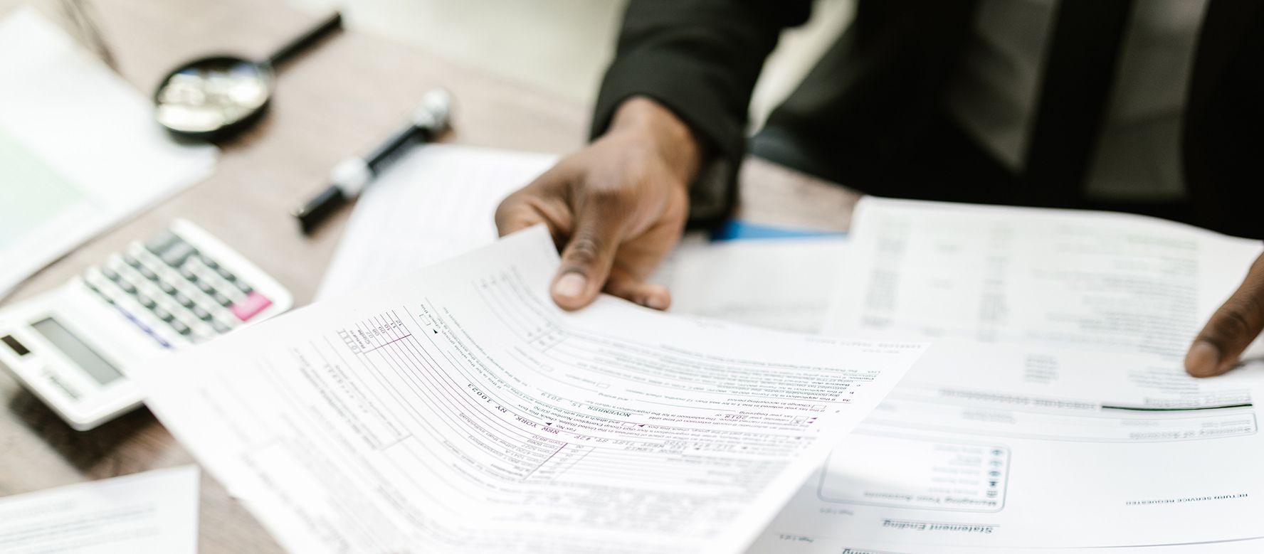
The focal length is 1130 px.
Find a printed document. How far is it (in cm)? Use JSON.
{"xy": [428, 212], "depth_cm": 73.7}
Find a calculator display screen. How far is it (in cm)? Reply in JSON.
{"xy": [77, 351], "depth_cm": 61.7}
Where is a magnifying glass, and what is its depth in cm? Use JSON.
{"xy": [226, 89], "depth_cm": 79.1}
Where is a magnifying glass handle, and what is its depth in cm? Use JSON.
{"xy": [306, 39], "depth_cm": 83.8}
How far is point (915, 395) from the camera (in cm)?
60.4
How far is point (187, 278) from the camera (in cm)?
66.4
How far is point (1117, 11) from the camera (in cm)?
77.6
